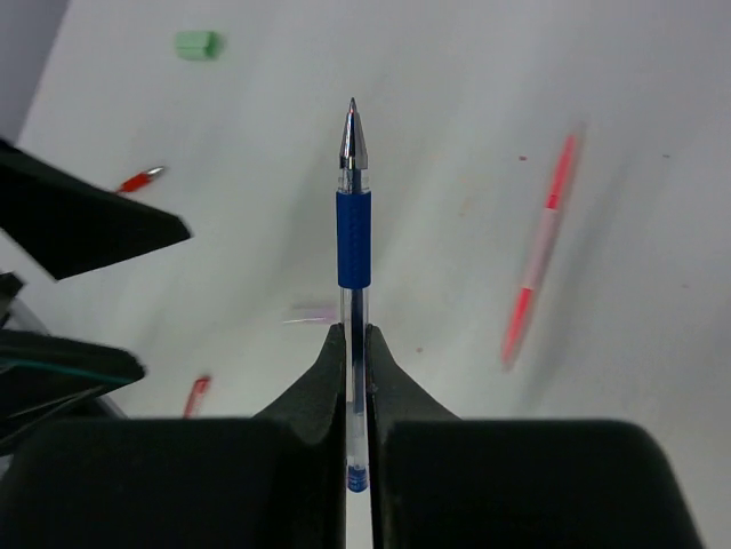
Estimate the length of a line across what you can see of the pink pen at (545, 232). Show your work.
Real size ≈ 14.7 cm
Opposite edges: (506, 368), (576, 131)
Apparent size = √((576 - 506)² + (368 - 131)²) = 247 px
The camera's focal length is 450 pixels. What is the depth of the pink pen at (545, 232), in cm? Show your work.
Distance = focal length × real size / apparent size = 450 × 14.7 / 247 = 26.8 cm
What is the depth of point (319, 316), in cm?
32.9
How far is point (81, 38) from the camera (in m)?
0.484
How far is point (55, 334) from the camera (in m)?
0.468
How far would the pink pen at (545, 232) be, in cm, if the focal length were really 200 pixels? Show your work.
Distance = focal length × real size / apparent size = 200 × 14.7 / 247 = 11.9 cm
